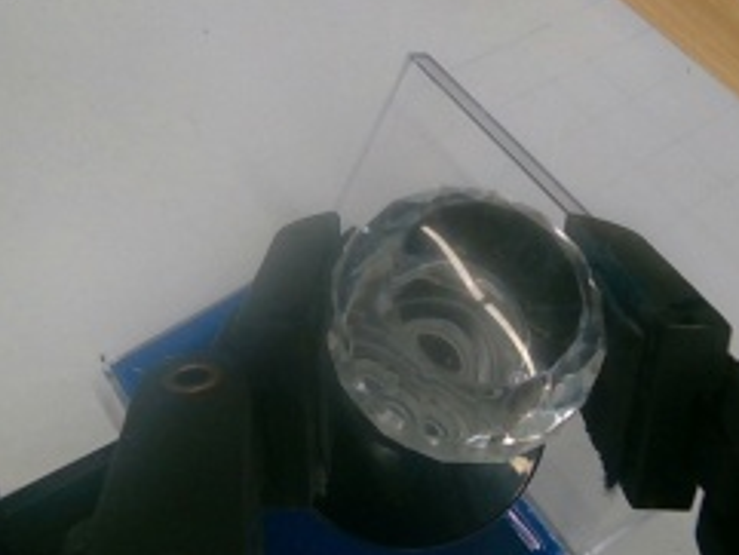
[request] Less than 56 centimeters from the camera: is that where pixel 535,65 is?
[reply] yes
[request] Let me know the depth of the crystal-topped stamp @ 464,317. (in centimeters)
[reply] 9 centimeters
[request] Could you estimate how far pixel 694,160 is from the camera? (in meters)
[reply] 0.30 meters
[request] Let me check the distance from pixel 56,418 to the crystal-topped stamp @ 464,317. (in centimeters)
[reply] 19 centimeters
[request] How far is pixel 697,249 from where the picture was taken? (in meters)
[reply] 0.28 meters
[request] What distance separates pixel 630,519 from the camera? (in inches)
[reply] 9 inches
